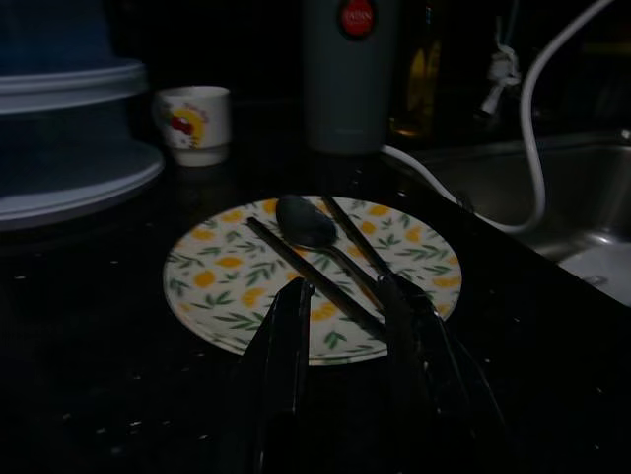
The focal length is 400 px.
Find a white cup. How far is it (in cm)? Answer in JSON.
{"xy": [191, 114], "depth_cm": 43.8}
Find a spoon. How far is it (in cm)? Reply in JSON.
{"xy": [306, 226], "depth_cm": 29.7}
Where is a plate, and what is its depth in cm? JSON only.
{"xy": [224, 276], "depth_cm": 26.0}
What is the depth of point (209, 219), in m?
0.324
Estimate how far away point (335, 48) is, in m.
0.451
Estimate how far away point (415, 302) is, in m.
0.089
